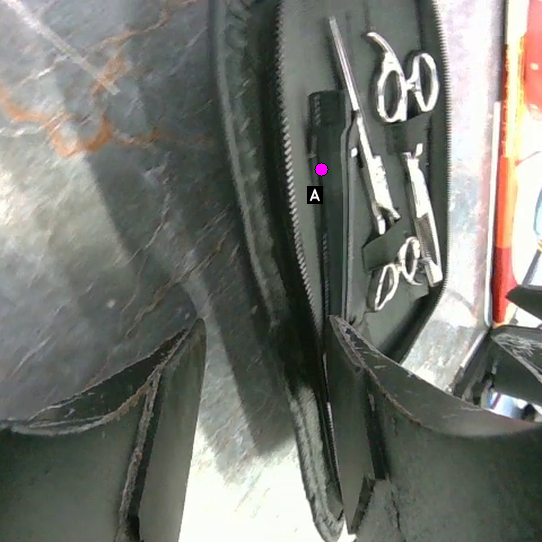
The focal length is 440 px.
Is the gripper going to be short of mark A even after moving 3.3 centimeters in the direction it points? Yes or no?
yes

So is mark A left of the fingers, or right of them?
right

